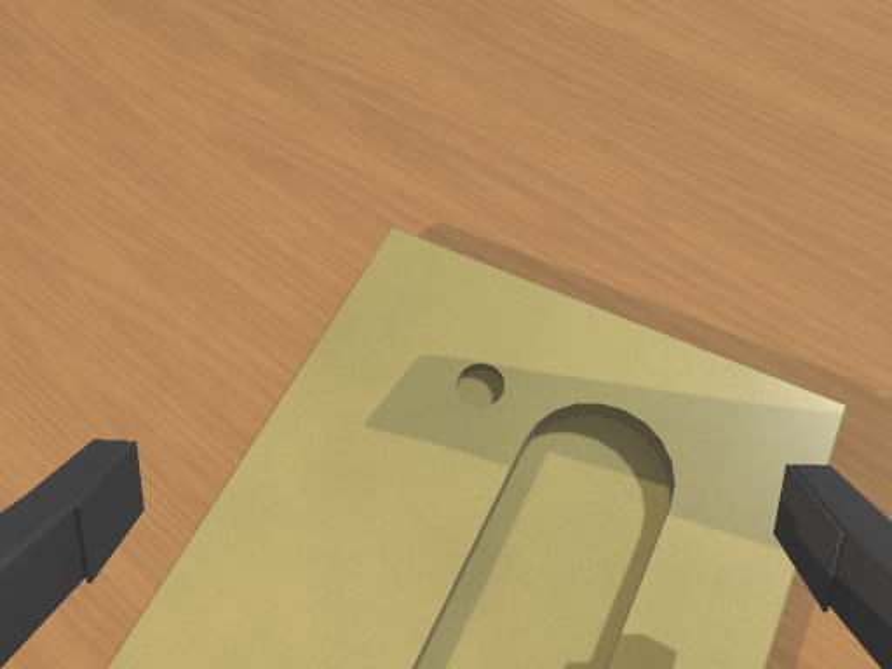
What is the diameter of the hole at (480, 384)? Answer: ~1 centimetre
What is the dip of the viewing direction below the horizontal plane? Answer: ~62 degrees
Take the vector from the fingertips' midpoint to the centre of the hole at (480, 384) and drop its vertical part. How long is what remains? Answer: ~4 centimetres
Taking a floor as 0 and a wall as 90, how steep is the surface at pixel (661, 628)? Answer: ~0 degrees
